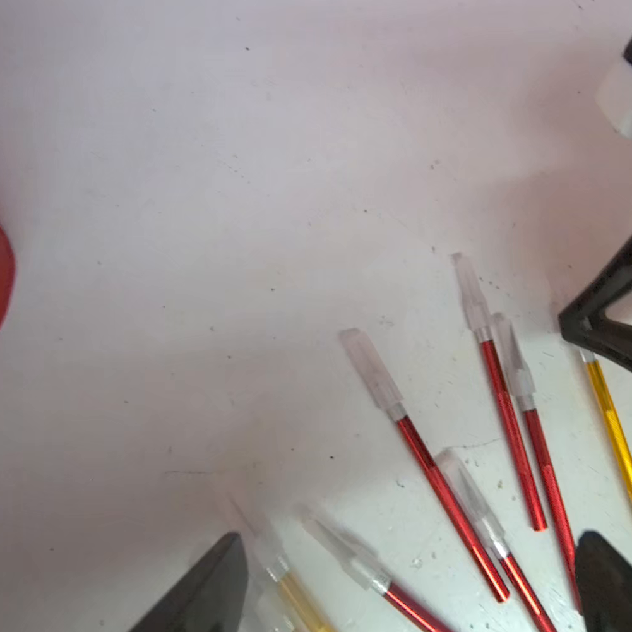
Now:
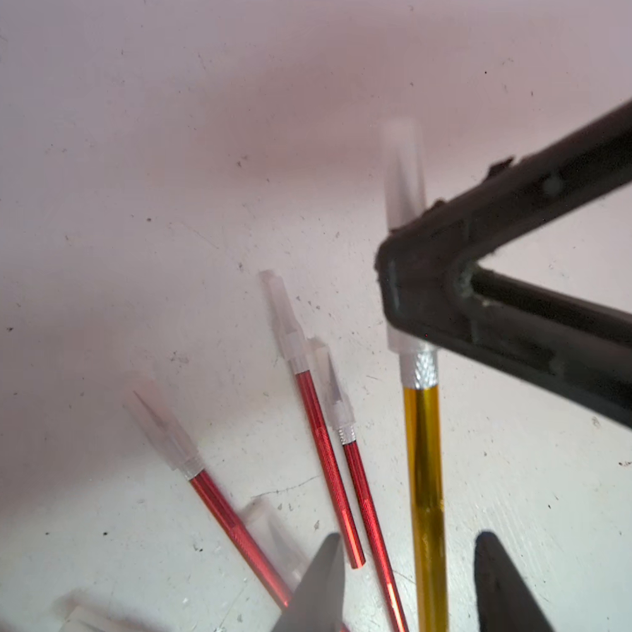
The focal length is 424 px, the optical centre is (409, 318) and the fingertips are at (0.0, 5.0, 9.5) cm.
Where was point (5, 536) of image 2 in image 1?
[265, 446]
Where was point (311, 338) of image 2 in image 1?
[494, 313]
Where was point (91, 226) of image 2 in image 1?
[325, 215]
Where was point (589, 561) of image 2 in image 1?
out of view
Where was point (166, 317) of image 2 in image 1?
[377, 288]
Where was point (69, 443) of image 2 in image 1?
[308, 380]
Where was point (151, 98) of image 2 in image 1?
[367, 119]
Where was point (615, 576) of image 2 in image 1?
out of view
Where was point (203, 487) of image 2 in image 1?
[407, 429]
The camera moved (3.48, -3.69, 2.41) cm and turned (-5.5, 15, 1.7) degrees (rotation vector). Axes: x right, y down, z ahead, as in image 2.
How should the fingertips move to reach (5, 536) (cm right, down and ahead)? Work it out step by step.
Same point in image 1: (265, 446)
Lens distortion: small
Corrected for the turn = (265, 446) rotated by (5.5, -15, -1.7) degrees = (136, 423)
Shift in x = 136 - 5 = 131 px
Pixels from centre = 136 - 409 = -273 px
Depth = (focal length × move right - pixels from centre × move ahead) / shift = (424 × 3.48 - (-273) × 2.41) / 131 = (1475.52 - (-657.93)) / 131 = 2133.45 / 131 = 16.3 cm
Right of the camera ≈ -15.6 cm
Down from the camera ≈ 7.9 cm
Offset = (right, down, depth) - fingertips = (-15.6, 7.9, 16.3) - (0.0, 5.0, 9.5) = (-15.6, 2.9, 6.8) cm
Is that point where the fingertips would close? no
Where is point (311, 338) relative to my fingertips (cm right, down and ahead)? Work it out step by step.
Same point in image 1: (494, 313)
Lens distortion: small
Corrected for the turn = (494, 313) rotated by (5.5, -15, -1.7) degrees = (381, 271)
Shift in x = 381 - 311 = 70 px
Pixels from centre = 381 - 409 = -28 px
Depth = (focal length × move right - pixels from centre × move ahead) / shift = (424 × 3.48 - (-28) × 2.41) / 70 = (1475.52 - (-67.48)) / 70 = 1543 / 70 = 22.0 cm
Right of the camera = (x - centre x) × depth / focal length = (311 - 409) × 22.0 / 424 = -5.1 cm
Down from the camera = (y - centre y) × depth / focal length = (338 - 318) × 22.0 / 424 = 1.0 cm
Offset = (right, down, depth) - fingertips = (-5.1, 1.0, 22.0) - (0.0, 5.0, 9.5) = (-5.1, -4.0, 12.5) cm
Is that point where the fingertips would close? no
